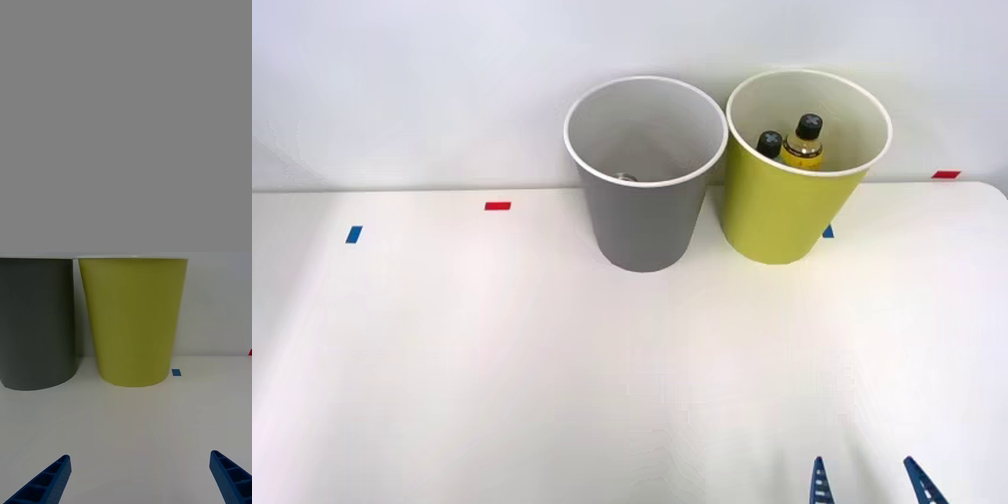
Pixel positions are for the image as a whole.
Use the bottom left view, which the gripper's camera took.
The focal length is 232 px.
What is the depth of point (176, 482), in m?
0.268
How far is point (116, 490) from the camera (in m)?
0.257
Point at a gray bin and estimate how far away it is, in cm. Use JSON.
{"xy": [35, 321], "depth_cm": 38.5}
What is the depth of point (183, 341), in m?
0.608
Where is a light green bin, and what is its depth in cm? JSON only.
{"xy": [132, 321], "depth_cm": 39.1}
